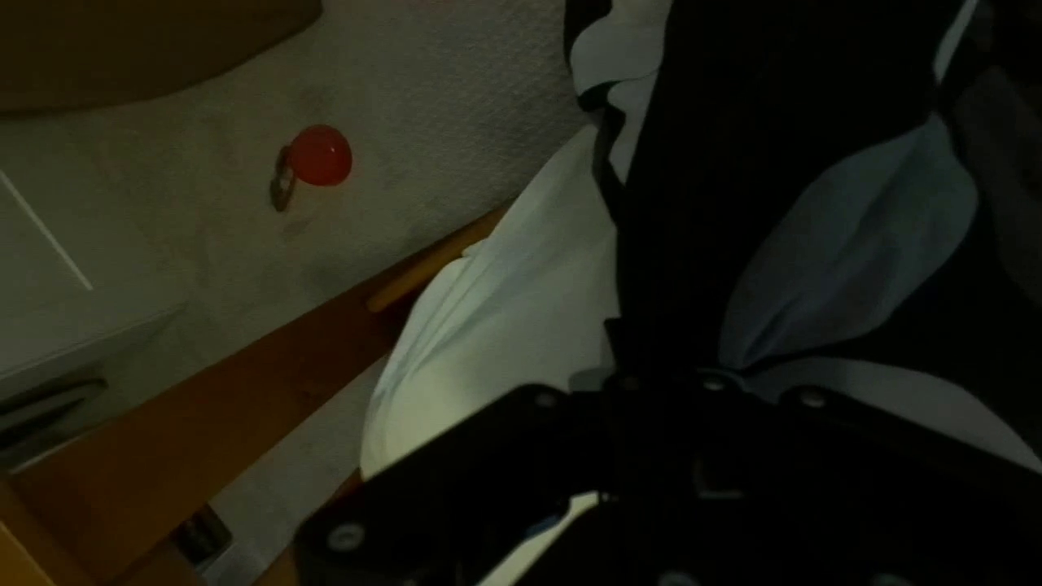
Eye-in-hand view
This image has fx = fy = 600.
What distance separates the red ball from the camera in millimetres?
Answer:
1131
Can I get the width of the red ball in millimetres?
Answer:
117
